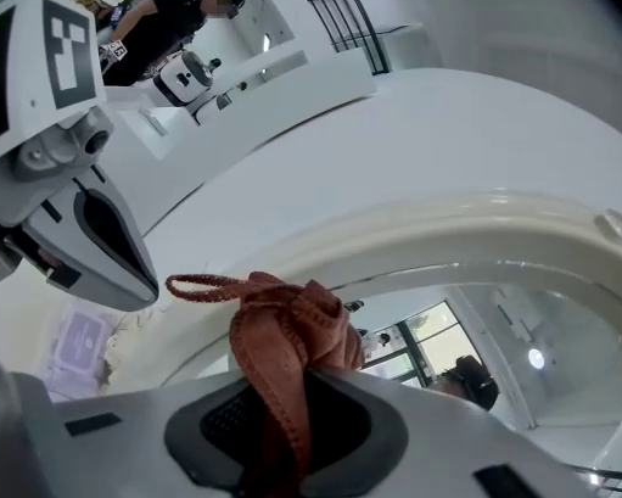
[request] Estimate, in the real 3D scene, the distance from pixel (163, 166) to the cloth at (287, 324). Reply in plain English.
[reply] I get 1.146 meters.
[request] how far pixel (448, 264) from pixel (273, 262)
Reply in plain English.
[reply] Approximately 0.127 meters.
[request] Tell me the distance from the viewpoint to the cloth at (287, 324). Reply in plain English.
[reply] The camera is 0.091 meters from the cloth at (287, 324).
